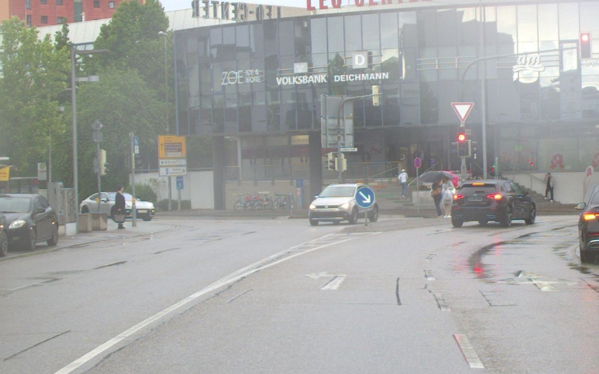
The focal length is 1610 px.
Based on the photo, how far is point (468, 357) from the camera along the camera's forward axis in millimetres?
14253

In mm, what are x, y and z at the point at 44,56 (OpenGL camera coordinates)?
(-11413, 5812, -72551)

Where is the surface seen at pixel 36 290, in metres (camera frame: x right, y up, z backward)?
(-4.03, -1.58, -24.80)

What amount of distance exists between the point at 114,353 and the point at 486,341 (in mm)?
3801

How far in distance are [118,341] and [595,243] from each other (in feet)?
50.3

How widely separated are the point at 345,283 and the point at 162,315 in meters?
6.34

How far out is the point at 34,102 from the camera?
71.5 metres

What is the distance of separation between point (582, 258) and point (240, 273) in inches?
227

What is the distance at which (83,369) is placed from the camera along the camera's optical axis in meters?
13.1

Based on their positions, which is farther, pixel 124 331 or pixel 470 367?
pixel 124 331

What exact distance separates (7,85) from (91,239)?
17062 millimetres

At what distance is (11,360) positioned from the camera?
13.9 metres

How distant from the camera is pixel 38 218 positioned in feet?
137

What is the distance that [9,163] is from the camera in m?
60.2

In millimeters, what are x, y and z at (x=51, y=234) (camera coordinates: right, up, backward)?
(-6564, -1242, -42687)

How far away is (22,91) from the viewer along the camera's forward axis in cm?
7083

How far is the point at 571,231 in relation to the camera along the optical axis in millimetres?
26927

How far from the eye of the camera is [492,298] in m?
21.9

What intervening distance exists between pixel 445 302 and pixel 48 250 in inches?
881
